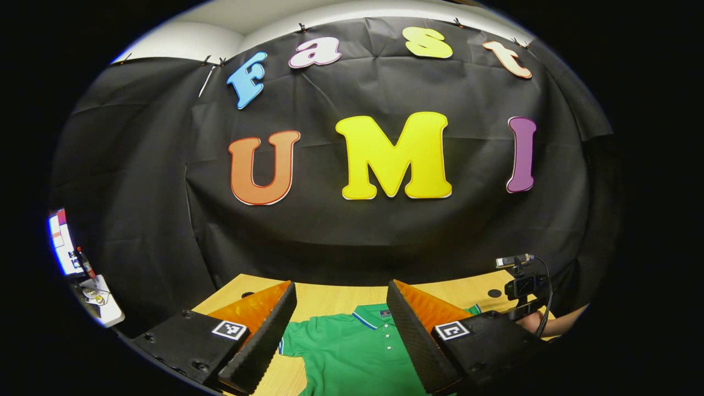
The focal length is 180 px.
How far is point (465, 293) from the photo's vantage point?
0.344 m

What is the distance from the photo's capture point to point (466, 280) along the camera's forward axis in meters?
0.401

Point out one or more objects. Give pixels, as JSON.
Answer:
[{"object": "shirt", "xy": [352, 351]}]
